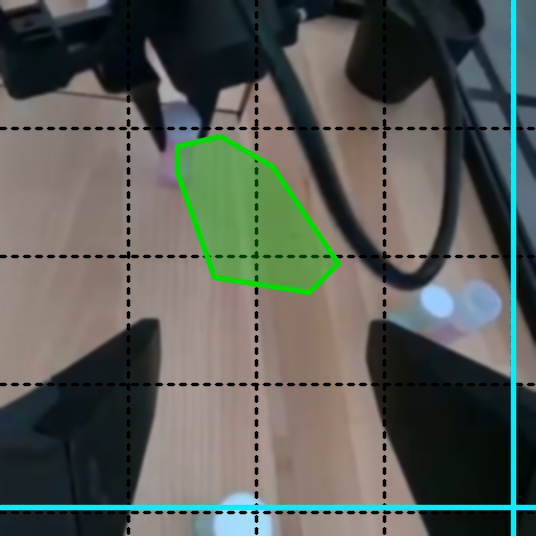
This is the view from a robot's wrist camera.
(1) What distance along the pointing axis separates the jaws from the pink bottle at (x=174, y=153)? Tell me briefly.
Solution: 250 millimeters ahead.
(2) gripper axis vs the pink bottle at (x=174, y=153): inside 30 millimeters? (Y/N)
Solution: N.
